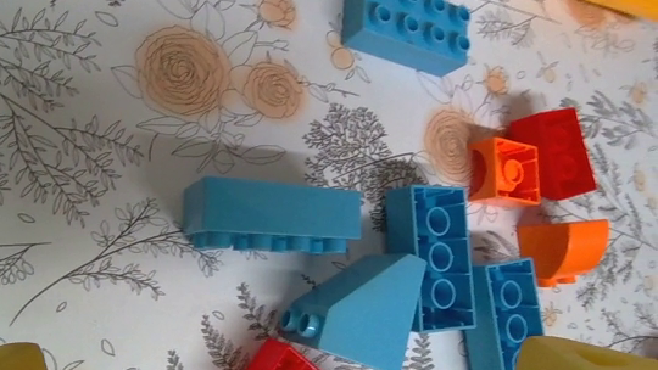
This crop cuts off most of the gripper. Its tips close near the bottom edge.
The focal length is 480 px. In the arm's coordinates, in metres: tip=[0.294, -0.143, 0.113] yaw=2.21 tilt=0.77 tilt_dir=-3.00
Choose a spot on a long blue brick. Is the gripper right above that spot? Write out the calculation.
Long blue brick: at (241, 214)
Going straight down, the gripper lands at: (172, 326)
Error right in the image ≈ 0.016 m
Error up in the image ≈ 0.039 m
Image right, in the arm's axes = (cos(yaw), sin(yaw)) = (cos(2.21), sin(2.21)) = (-0.597, 0.803)
Image up, in the arm's axes = (-sin(yaw), cos(yaw)) = (-0.803, -0.597)
Move = error right × image right + error up × image up = 0.016 × (-0.597, 0.803) + 0.039 × (-0.803, -0.597) = (-0.041, -0.010) m
New position = tip + move = (0.294, -0.143) + (-0.041, -0.010) = (0.253, -0.153) m
Distance to move = √((-0.041)² + (-0.010)²) = 0.042 m
Lined up (within 0.02 m)? 0.042 ≥ 0.02, so no
